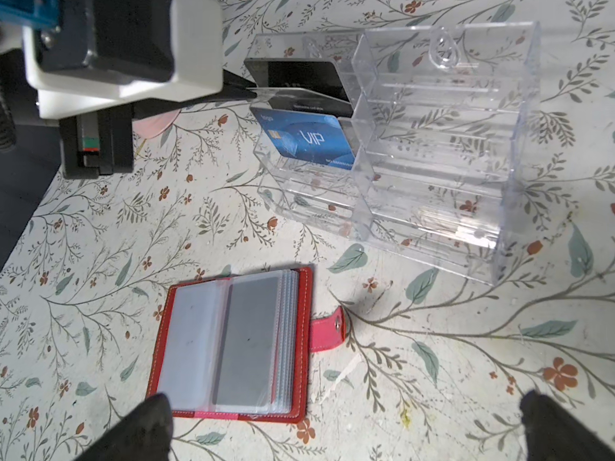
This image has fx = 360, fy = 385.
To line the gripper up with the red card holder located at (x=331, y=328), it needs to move 1.7 cm left.
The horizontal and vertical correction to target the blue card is 3.5 cm left and 2.0 cm up.
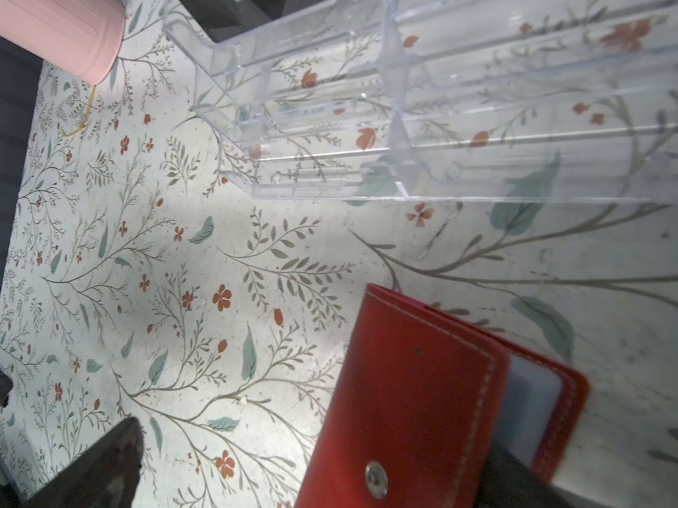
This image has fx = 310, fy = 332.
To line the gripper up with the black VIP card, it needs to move 3.4 cm left.
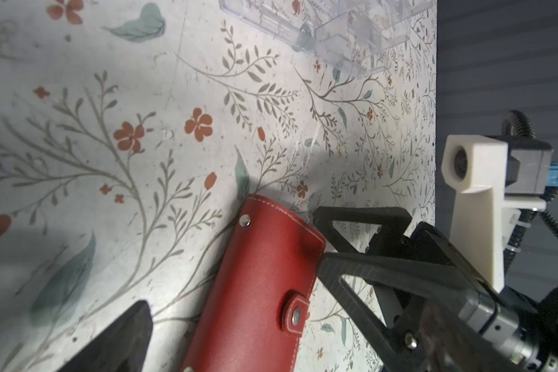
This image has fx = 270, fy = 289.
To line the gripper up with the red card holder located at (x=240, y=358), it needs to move 2.2 cm left.
